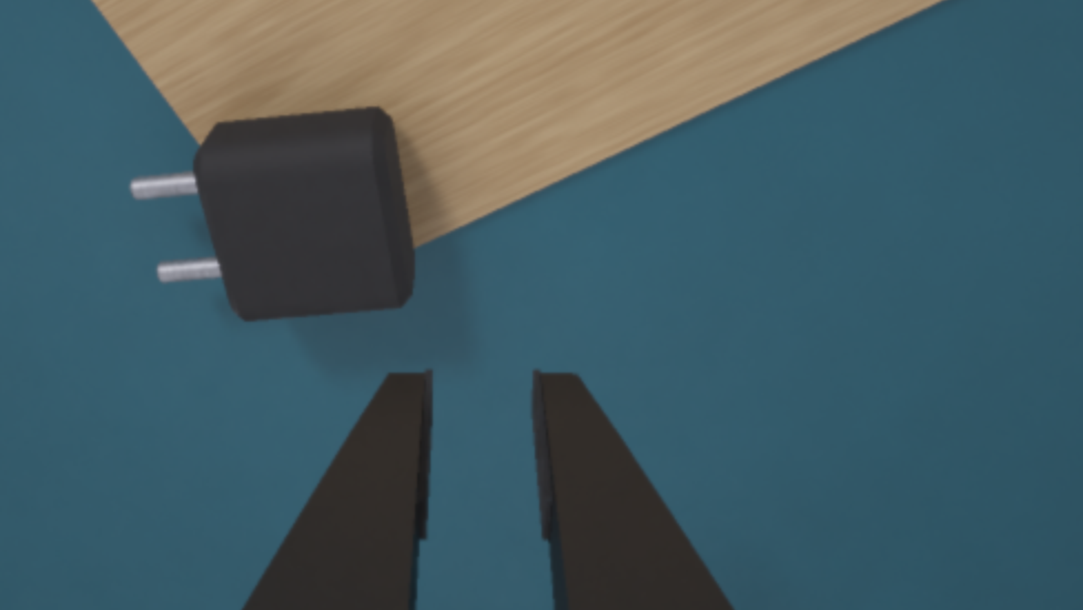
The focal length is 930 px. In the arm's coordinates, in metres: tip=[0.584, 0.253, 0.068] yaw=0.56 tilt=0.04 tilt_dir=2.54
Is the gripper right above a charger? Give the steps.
Charger: pixel (298, 214)
Where the gripper would land: (482, 183)
Error right in the image ~ -0.033 m
Error up in the image ~ 0.003 m
Image right, in the arm's axes = (cos(yaw), sin(yaw)) = (cos(0.56), sin(0.56)) = (0.847, 0.531)
Image up, in the arm's axes = (-sin(yaw), cos(yaw)) = (-0.531, 0.847)
Move = error right * image right + error up * image up = -0.033 * (0.847, 0.531) + 0.003 * (-0.531, 0.847) = (-0.030, -0.015) m
Target = tip + move = (0.584, 0.253) + (-0.030, -0.015) = (0.554, 0.238) m
Distance to move = sqrt((-0.030)**2 + (-0.015)**2) = 0.034 m
Lined up (within 0.02 m)? 0.034 >= 0.02, so no
